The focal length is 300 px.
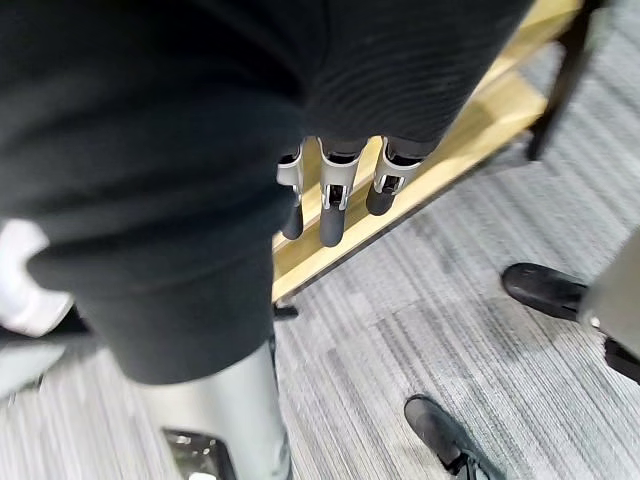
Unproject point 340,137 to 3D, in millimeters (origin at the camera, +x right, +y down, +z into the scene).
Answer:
(8, -31, 82)

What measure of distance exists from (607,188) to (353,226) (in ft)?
1.32

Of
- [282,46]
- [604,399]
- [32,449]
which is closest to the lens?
[282,46]

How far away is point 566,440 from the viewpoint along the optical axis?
1.518 feet

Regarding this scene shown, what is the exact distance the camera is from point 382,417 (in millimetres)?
569

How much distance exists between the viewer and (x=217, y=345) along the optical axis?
6.0 cm

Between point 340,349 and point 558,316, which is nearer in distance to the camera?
point 558,316

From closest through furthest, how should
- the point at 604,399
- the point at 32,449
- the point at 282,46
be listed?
the point at 282,46
the point at 604,399
the point at 32,449

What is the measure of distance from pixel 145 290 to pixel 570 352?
625 millimetres

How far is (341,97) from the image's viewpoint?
0.211ft

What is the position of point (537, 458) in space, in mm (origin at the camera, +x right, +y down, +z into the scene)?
(363, 333, 474)

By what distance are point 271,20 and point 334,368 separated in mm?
637

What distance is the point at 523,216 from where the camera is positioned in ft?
1.68

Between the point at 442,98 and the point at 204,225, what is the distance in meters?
0.06

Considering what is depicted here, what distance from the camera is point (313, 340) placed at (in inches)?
25.25

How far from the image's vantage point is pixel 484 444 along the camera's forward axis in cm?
50.3

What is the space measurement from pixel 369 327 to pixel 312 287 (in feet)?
0.48

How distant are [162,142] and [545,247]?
2.004 feet

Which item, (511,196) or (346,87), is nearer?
(346,87)

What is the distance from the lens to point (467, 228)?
0.55 meters

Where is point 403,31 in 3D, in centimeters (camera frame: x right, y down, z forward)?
(1.5, -3.6, 4.9)

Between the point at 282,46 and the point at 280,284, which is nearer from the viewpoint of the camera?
the point at 282,46

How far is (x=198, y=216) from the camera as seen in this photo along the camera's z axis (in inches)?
1.92
